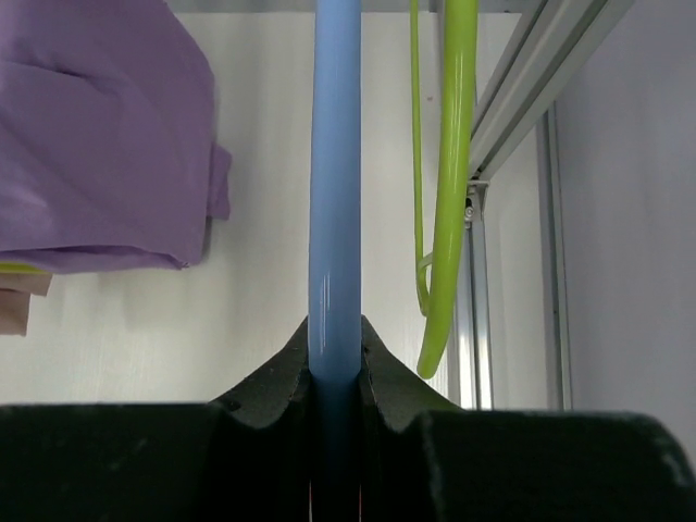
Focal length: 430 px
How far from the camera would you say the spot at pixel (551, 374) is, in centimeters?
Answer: 53.0 centimeters
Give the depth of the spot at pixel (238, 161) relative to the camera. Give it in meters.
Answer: 0.579 meters
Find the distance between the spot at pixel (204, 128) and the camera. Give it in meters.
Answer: 0.472 meters
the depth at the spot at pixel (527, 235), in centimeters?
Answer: 55.1 centimeters
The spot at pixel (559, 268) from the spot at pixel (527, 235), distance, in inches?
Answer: 2.3 inches
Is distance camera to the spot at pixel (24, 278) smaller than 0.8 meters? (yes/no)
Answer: Yes
